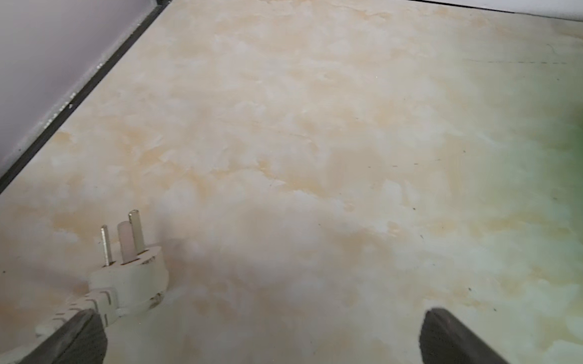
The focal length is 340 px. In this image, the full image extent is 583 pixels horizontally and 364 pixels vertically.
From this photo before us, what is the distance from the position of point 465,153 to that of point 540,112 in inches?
3.20

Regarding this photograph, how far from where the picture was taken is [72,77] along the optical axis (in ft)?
1.017

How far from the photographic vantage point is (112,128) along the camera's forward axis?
0.773 feet

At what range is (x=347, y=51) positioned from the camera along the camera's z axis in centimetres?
30.4

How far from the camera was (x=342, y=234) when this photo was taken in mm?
205

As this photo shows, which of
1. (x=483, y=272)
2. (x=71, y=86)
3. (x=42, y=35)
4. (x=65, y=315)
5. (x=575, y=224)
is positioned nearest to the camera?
(x=65, y=315)

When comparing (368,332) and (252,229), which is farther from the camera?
(252,229)

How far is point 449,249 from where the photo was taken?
0.206 m

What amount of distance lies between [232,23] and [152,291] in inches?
9.87

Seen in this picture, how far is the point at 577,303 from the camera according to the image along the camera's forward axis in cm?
19.5

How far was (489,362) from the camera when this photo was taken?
3.07 inches

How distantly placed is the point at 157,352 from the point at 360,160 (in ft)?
0.525

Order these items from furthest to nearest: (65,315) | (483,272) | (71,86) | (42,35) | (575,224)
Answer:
(71,86)
(42,35)
(575,224)
(483,272)
(65,315)

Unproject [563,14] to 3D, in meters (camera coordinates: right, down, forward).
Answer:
(0.291, -0.172, 0.377)

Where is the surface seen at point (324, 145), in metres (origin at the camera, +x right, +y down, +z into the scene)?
(0.023, -0.025, 0.241)

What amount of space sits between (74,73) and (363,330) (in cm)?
33.5

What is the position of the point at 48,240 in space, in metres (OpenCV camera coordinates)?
(-0.143, 0.032, 0.187)

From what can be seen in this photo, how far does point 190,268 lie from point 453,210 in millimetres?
160

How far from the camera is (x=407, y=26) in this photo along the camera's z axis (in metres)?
0.333

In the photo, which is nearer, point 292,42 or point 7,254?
point 7,254

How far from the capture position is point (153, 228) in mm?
196

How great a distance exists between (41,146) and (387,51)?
0.299 metres

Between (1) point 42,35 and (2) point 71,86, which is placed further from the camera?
(2) point 71,86
